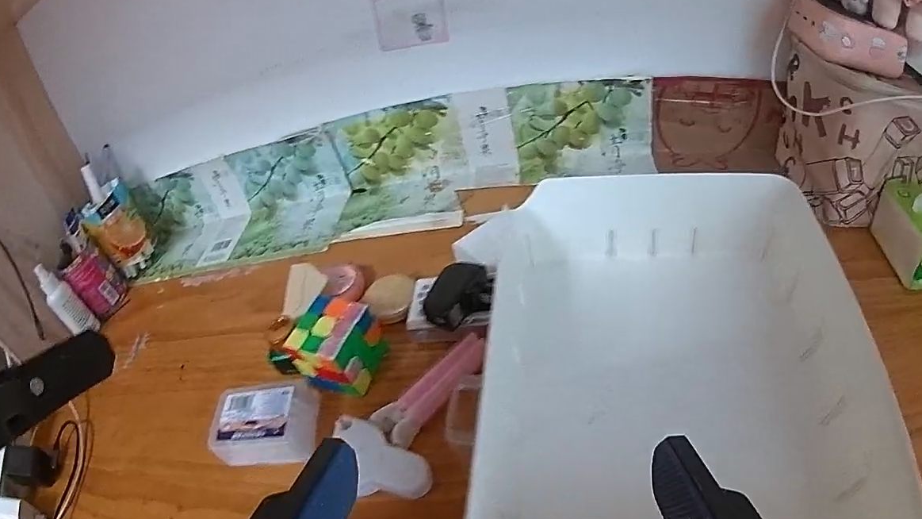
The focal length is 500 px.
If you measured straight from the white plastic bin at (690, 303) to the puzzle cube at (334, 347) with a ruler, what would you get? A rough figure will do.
290 mm
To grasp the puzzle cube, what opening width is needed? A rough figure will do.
75 mm
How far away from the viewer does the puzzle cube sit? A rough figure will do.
354 mm
